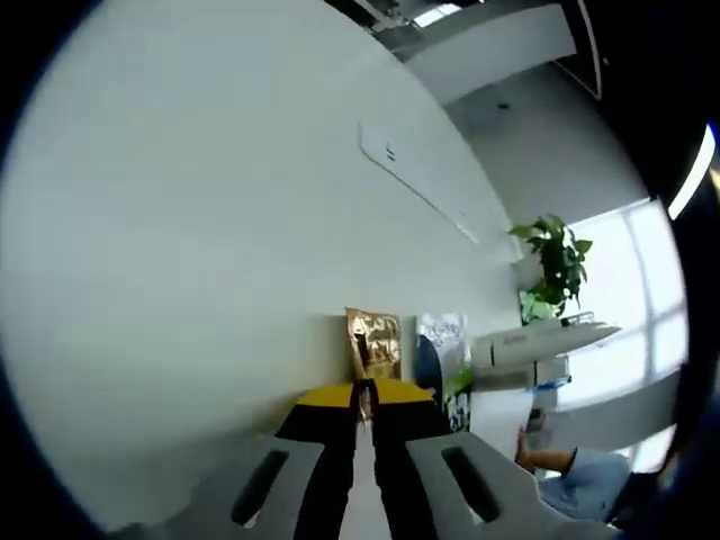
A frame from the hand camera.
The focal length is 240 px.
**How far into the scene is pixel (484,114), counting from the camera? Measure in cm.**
229.1 centimetres.

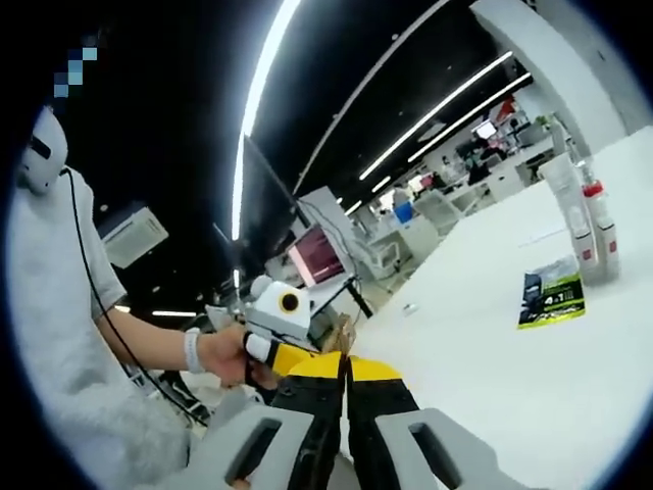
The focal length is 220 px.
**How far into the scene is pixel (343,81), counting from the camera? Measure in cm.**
208.1 centimetres.

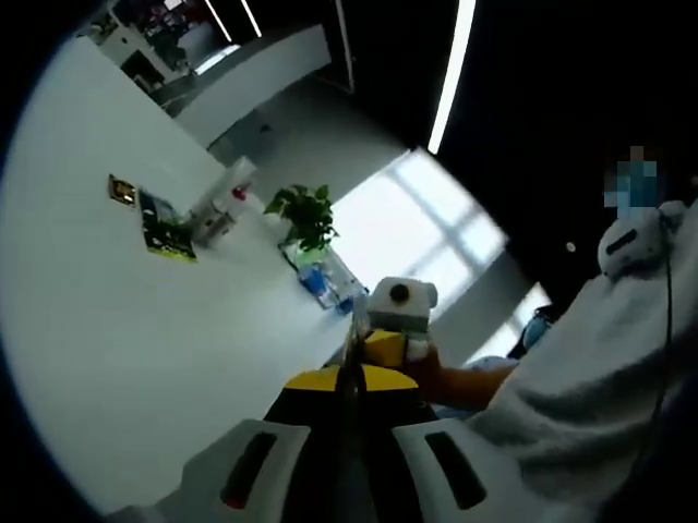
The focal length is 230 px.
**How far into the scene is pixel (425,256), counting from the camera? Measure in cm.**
249.8 centimetres.

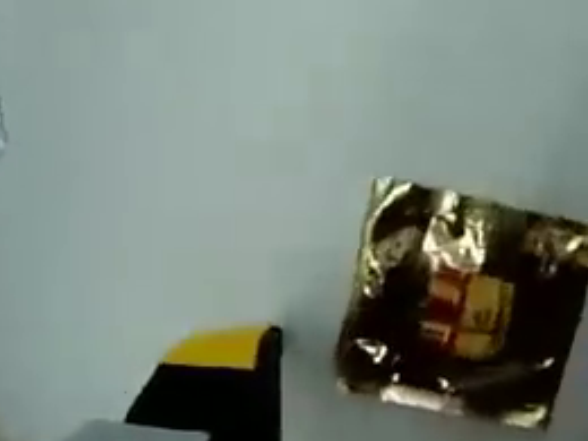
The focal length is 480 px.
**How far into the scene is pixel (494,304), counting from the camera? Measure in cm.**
12.2 centimetres.

